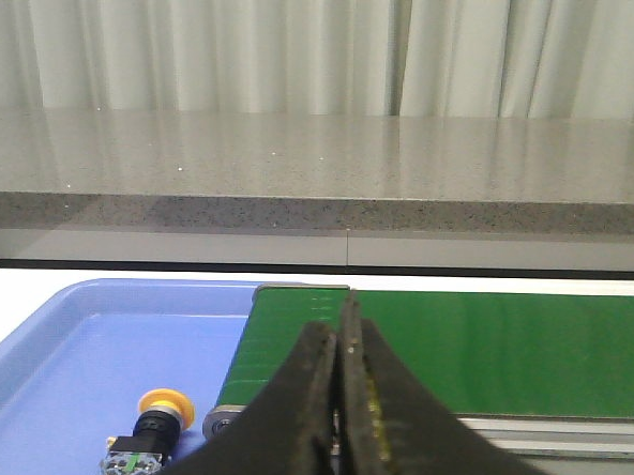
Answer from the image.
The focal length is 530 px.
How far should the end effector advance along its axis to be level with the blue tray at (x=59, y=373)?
26.7cm.

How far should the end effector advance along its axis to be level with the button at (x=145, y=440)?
17.1cm.

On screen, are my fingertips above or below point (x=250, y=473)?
Above.

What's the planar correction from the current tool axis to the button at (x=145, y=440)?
Left by 11.7cm; down by 16.5cm.

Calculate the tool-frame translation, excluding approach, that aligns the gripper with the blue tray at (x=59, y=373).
Left by 21.8cm; down by 18.2cm.

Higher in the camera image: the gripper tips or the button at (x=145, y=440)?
The gripper tips.

